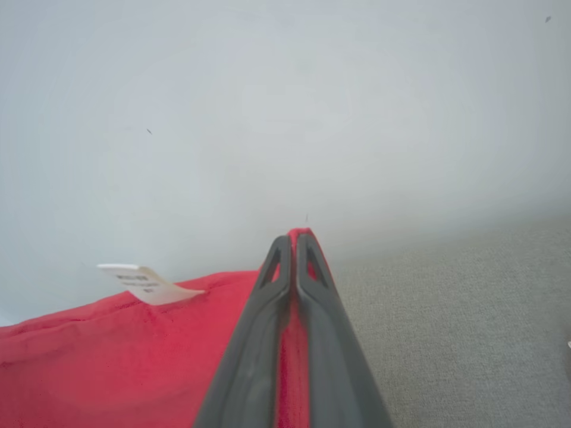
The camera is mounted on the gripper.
<question>Let me check the distance from the point at (259, 211) to the point at (115, 139). In cm, please.</question>
<answer>27.6 centimetres</answer>
<question>How much is the distance from the point at (353, 252) to the point at (550, 16)? In cm, please.</question>
<answer>44.3 centimetres</answer>
<question>Now determine: the point at (469, 106) or the point at (259, 211), which is farther from the camera?</question>
<answer>the point at (259, 211)</answer>
<question>Using depth, how far is the point at (335, 172) from the point at (405, 127)? In cm, please.</question>
<answer>12.8 centimetres</answer>
<question>quick check: the point at (353, 252) or the point at (335, 172) closer to cam?</question>
<answer>the point at (335, 172)</answer>
<question>depth check: the point at (115, 139) beyond the point at (405, 127)?</question>
<answer>yes</answer>
<question>How far away does the point at (550, 16) sit from the point where this was shot? In cm, please.</question>
<answer>33.1 centimetres</answer>
